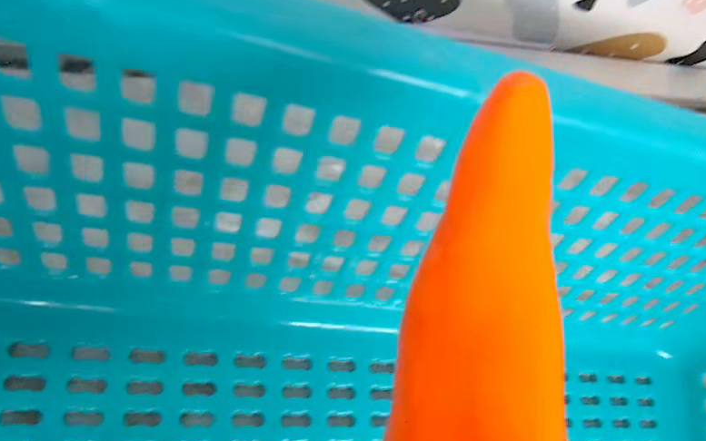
With pixel column 403, row 366 as zero, what's the depth of pixel column 57, row 347?
0.114m
What's the camera depth reading for the orange carrot at column 474, row 408?
0.071m
Where along the depth axis is pixel column 23, row 272, counting from the camera?
0.191m
If I'm looking through this camera, how far away is pixel column 464, row 190?
0.086m
Estimate the distance that separates pixel column 403, row 366 and the orange carrot at column 474, row 408.
0.012m
Depth reading at pixel column 635, row 219?
0.180m
Straight-line distance, pixel column 23, row 272 to pixel column 57, row 347?
0.022m
